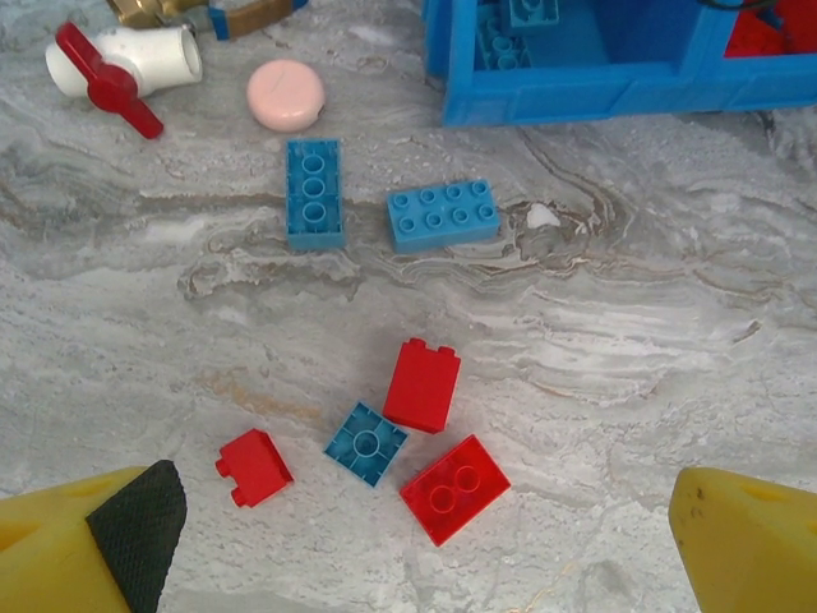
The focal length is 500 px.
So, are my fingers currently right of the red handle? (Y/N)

Y

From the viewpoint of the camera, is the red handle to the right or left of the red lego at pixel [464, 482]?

left

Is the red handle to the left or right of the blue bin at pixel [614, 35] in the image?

left

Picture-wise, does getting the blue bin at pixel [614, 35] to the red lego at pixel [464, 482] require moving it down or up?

down

